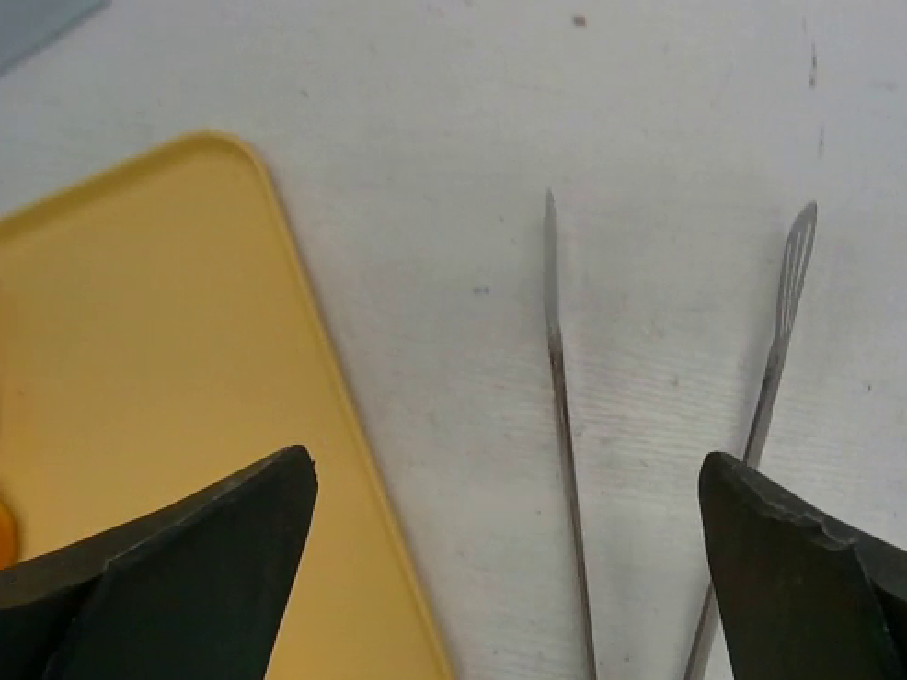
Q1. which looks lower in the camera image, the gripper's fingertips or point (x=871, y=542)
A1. Point (x=871, y=542)

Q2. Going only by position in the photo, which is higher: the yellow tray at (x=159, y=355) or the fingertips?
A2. The yellow tray at (x=159, y=355)

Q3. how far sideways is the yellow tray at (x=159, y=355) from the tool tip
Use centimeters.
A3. Left 17.2 cm

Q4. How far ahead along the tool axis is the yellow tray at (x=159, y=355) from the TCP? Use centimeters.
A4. 14.3 cm

